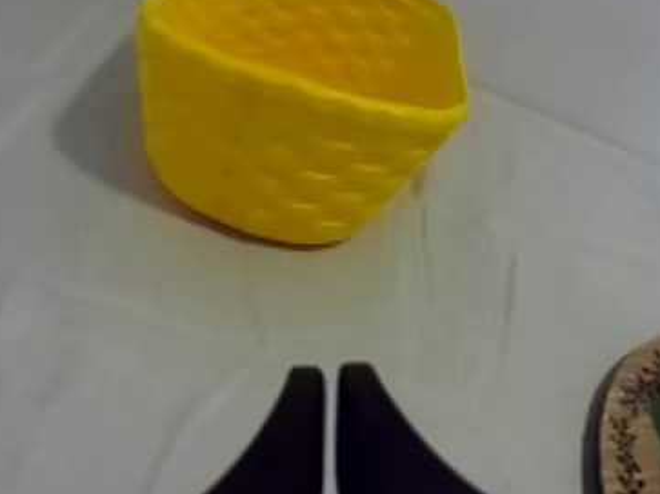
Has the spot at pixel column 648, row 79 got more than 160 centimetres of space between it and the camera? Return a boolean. false
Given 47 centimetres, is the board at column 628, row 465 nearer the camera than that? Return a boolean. true
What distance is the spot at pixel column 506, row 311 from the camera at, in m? Maybe 0.456 metres.
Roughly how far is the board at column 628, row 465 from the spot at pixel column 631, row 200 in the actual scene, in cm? That's roughly 33.4 centimetres.
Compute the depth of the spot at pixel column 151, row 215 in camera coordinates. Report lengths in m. It's 0.440 metres away.
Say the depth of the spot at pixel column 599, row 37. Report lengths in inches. Approximately 25.7 inches.
